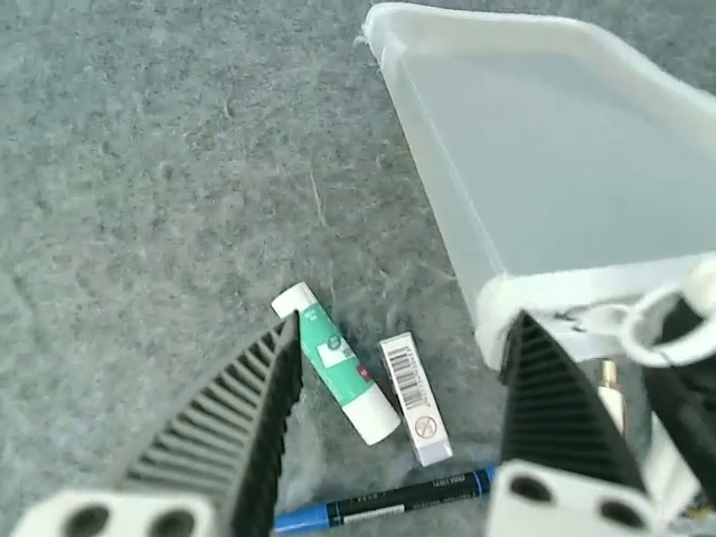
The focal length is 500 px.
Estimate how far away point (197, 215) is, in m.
0.26
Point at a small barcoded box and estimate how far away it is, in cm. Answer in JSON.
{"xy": [414, 386], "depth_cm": 24.1}
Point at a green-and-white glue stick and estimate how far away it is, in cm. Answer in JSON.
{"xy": [337, 363], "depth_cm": 23.7}
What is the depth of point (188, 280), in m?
0.26
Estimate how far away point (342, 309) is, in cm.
25.8
